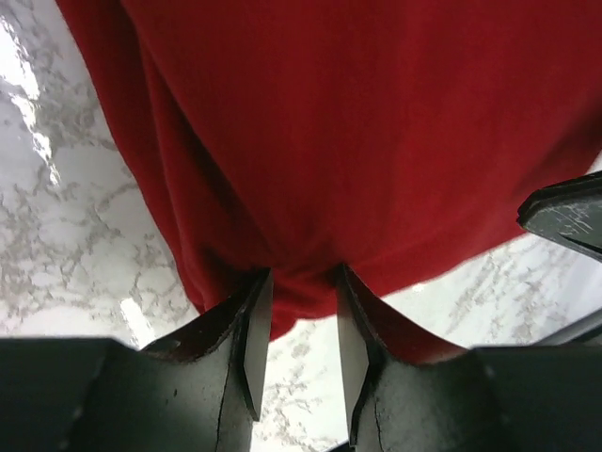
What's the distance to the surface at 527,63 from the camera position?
15.5 cm
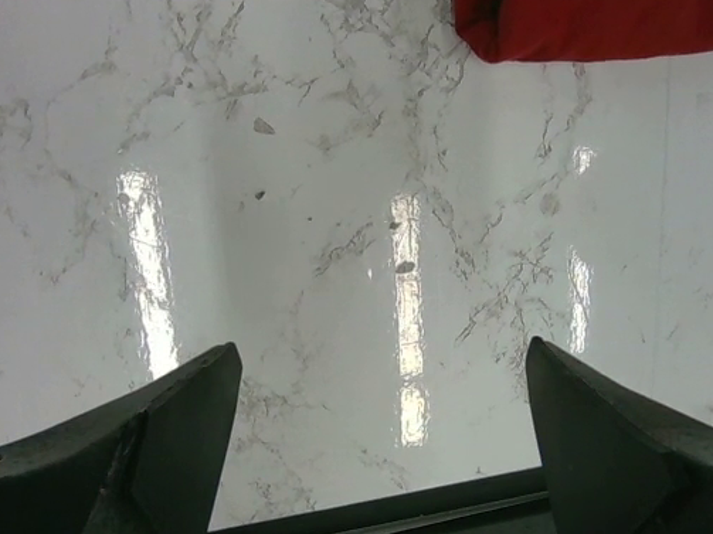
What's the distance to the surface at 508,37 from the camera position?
27.2 cm
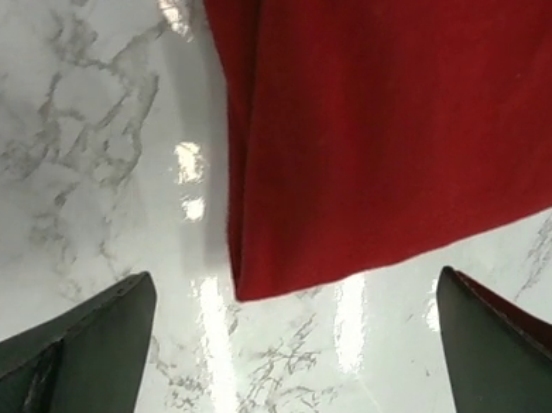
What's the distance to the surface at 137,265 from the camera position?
17.3 cm
